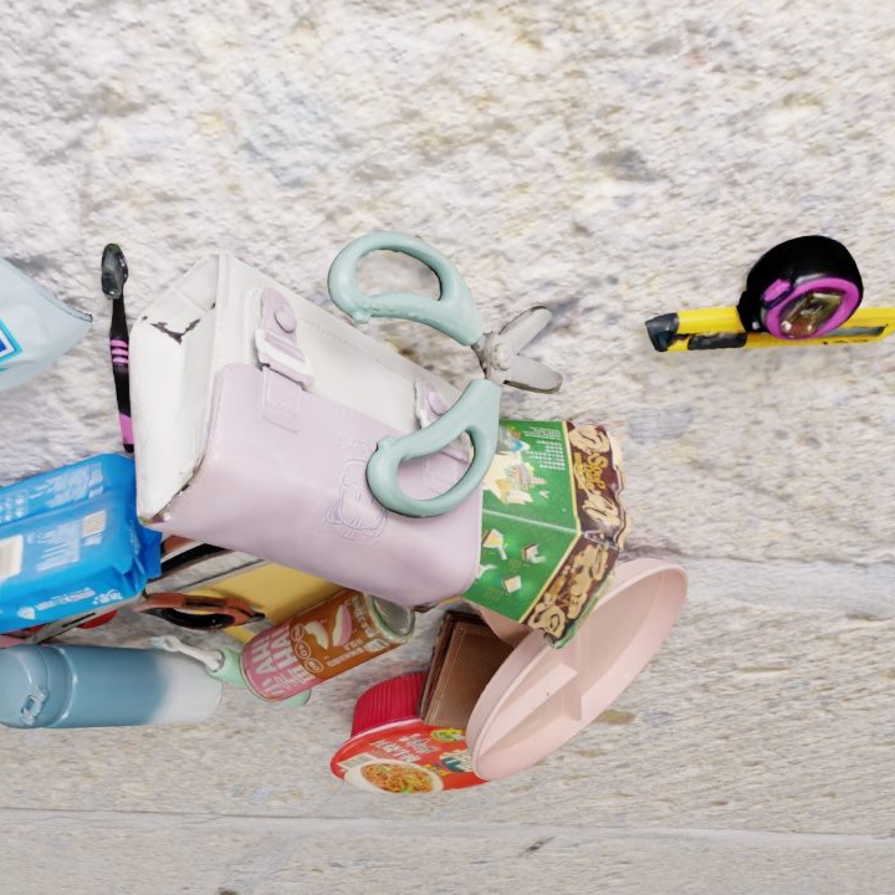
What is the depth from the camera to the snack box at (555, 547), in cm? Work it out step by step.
Edge pixels: (598, 425), (556, 647)
Actual span across the view ≈ 14.6 cm
Apparent span = √((598 − 556)² + (647 − 425)²) = 226 px
Focal length ≈ 1140 px
Depth = focal length × actual span / apparent span = 1140 × 14.6 / 226 = 73.6 cm
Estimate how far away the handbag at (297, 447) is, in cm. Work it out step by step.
Edge pixels: (133, 326), (470, 586)
Actual span across the view ≈ 23.3 cm
Apparent span = √((470 − 133)² + (586 − 326)²) = 426 px
Depth = focal length × actual span / apparent span = 1140 × 23.3 / 426 = 62.4 cm
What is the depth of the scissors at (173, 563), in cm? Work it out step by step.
Edge pixels: (15, 632), (256, 613)
Actual span across the view ≈ 17.8 cm
Apparent span = √((256 − 15)² + (632 − 613)²) = 242 px
Depth = focal length × actual span / apparent span = 1140 × 17.8 / 242 = 83.9 cm
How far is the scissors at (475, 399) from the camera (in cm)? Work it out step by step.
Edge pixels: (419, 238), (419, 517)
Actual span across the view ≈ 14.7 cm
Apparent span = 517 − 238 = 279 px
Depth = focal length × actual span / apparent span = 1140 × 14.7 / 279 = 60.1 cm
